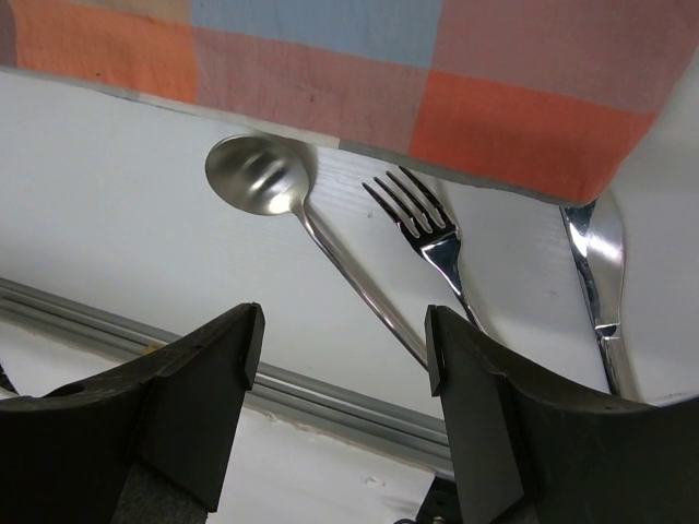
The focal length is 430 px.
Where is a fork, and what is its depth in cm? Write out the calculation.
Location: (430, 231)
Endpoints: (423, 257), (458, 230)
Size in the image = sqrt((458 - 423)**2 + (257 - 230)**2) = 44 px
True size ~ 2.3 cm
Distance from the camera = focal length * true size / size in the image = 430 * 2.3 / 44 = 22.5 cm
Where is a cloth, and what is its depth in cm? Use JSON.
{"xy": [528, 95], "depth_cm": 15.2}
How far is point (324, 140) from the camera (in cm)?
18.7
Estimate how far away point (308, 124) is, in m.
0.188
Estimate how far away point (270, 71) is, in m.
0.184
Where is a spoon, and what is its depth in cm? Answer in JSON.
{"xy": [258, 175], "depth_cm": 20.5}
